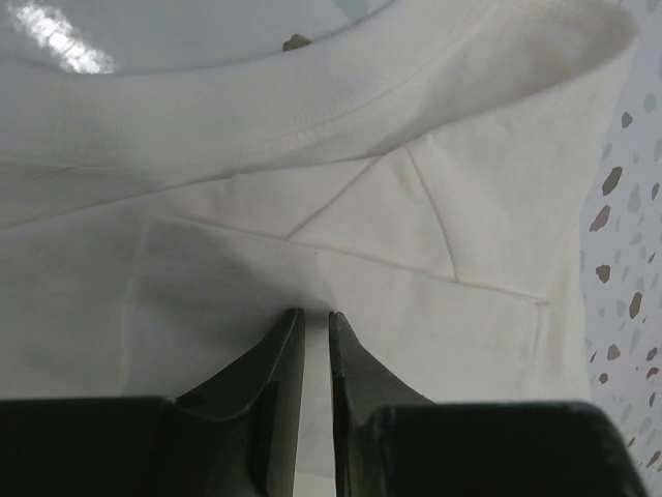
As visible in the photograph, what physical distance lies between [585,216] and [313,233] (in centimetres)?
17.7

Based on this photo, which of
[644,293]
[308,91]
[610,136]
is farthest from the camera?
[644,293]

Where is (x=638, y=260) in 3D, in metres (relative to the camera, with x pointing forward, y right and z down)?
(0.276, 0.209, 0.006)

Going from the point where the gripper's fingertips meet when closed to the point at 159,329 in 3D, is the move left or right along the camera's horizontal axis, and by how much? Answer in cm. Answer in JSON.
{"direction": "left", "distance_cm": 4.9}

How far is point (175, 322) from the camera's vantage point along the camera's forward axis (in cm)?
13.0

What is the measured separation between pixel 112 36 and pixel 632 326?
0.357m

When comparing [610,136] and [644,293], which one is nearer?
[610,136]

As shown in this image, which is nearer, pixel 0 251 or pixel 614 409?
pixel 0 251

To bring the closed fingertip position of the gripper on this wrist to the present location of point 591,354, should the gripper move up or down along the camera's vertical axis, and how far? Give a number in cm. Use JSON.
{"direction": "down", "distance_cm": 4.7}

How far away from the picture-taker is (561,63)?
185 mm

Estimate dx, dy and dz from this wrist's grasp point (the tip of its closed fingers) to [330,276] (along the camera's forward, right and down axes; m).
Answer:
(0.003, 0.005, -0.015)

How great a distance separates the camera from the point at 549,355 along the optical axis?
235 millimetres

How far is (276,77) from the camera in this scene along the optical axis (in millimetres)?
128

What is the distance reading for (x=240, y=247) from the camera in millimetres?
131

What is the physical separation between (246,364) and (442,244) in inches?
4.25

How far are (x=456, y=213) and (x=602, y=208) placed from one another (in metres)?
0.127

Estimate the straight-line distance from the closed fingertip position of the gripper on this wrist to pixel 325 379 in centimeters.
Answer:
3.1

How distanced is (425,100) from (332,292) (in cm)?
8.2

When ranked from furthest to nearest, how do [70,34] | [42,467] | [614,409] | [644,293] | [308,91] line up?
[614,409]
[644,293]
[308,91]
[70,34]
[42,467]

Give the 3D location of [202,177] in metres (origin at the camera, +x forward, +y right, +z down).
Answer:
(0.124, -0.042, -0.023)

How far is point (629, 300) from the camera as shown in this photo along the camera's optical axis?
28.5cm

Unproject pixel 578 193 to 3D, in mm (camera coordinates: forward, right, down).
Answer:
(216, 130, -32)

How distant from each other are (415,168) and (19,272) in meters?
0.131

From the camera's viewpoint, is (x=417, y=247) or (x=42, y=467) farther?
(x=417, y=247)

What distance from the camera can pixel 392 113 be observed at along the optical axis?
0.491ft

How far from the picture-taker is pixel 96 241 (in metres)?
0.114

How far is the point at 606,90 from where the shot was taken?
20.3cm
